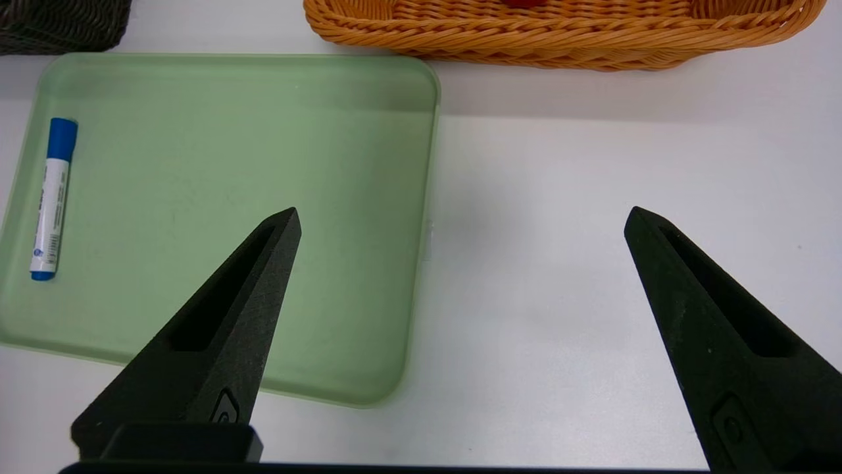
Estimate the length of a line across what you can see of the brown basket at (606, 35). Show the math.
Actual size ≈ 26.4 cm
Opposite edges: (320, 35), (792, 35)
Size in pixels = 792 − 320 = 472 px
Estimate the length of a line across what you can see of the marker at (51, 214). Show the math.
Actual size ≈ 14.5 cm
Opposite edges: (42, 280), (65, 118)
Size in pixels = √((65 − 42)² + (280 − 118)²) = 164 px
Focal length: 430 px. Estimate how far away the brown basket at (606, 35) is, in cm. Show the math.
Distance from the camera = focal length × actual size ÷ size in pixels = 430 × 26.4 ÷ 472 = 24.1 cm
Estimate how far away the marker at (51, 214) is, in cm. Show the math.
Distance from the camera = focal length × actual size ÷ size in pixels = 430 × 14.5 ÷ 164 = 38.0 cm
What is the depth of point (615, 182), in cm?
30.8
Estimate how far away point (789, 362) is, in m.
0.07
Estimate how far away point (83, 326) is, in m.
0.36
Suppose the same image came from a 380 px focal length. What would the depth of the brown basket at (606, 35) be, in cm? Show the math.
Distance from the camera = focal length × actual size ÷ size in pixels = 380 × 26.4 ÷ 472 = 21.3 cm
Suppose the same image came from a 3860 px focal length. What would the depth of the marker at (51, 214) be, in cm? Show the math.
Distance from the camera = focal length × actual size ÷ size in pixels = 3860 × 14.5 ÷ 164 = 341.3 cm
